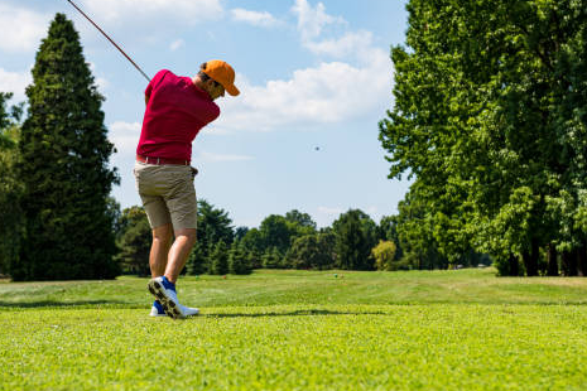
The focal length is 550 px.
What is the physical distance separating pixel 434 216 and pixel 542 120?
8468 millimetres

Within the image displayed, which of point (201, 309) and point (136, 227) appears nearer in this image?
point (201, 309)

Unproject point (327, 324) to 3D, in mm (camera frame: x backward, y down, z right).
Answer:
(-4897, 1151, 306)

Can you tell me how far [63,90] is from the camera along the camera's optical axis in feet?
123

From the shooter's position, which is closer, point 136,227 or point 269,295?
point 269,295

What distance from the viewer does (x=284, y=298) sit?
42.6ft

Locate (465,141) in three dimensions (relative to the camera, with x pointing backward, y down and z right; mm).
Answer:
(-20729, -2062, 6596)

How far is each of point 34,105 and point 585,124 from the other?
1329 inches

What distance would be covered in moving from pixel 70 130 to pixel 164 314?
34339mm

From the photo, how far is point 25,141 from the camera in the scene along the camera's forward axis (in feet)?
124

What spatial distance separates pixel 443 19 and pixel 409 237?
40.1ft

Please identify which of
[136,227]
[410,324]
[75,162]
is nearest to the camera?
[410,324]

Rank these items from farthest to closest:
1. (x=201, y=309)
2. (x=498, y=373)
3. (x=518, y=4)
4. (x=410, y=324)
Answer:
(x=518, y=4) > (x=201, y=309) > (x=410, y=324) > (x=498, y=373)

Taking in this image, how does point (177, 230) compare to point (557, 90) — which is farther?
point (557, 90)

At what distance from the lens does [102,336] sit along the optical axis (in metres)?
4.45

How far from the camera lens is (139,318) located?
19.7ft

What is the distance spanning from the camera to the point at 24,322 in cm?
631

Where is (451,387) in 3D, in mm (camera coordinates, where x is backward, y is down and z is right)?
(-2753, 966, 793)

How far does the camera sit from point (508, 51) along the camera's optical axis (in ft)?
68.8

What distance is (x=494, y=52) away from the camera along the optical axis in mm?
20523

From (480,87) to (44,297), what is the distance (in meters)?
16.7

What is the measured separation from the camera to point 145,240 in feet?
259

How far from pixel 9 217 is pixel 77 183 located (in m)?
10.4
